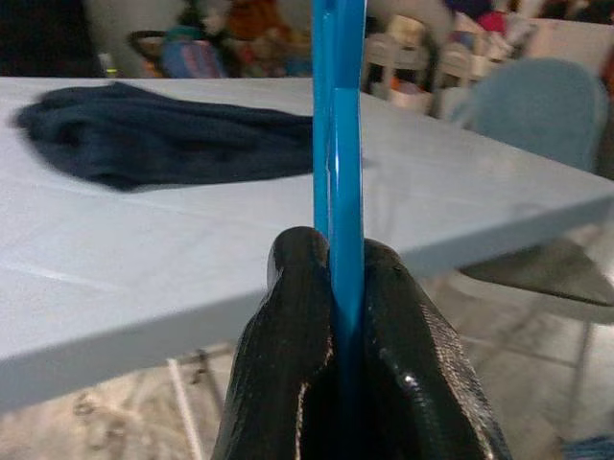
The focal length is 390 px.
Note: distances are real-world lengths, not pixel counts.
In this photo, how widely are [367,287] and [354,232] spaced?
0.010m

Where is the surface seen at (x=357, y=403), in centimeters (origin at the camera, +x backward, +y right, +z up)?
(-6.5, 0.8, -2.9)

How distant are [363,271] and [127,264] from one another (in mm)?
245

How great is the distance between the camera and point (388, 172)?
18.08 inches

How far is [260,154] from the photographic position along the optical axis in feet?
1.383

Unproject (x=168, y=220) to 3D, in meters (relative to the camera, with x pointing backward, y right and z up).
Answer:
(-0.329, -0.119, 0.008)

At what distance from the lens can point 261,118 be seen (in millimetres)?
444

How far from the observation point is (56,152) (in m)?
0.385

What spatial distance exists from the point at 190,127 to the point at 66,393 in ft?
0.923

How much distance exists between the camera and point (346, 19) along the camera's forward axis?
2.97 inches

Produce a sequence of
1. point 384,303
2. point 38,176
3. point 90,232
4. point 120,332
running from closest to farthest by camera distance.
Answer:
point 384,303, point 120,332, point 90,232, point 38,176

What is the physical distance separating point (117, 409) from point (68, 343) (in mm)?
861

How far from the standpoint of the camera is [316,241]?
0.084m

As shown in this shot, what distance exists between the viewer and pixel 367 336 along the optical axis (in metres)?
0.063

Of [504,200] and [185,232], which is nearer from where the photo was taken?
[185,232]

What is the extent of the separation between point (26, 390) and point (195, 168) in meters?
0.243

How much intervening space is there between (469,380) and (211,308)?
20.9 centimetres

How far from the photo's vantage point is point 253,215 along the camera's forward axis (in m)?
0.346

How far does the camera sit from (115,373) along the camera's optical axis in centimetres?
23.4

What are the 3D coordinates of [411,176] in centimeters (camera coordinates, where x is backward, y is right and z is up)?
(-45.4, 11.9, 6.2)

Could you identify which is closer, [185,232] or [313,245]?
[313,245]

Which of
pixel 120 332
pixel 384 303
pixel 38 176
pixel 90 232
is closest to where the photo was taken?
pixel 384 303

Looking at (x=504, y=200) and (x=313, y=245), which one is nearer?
(x=313, y=245)
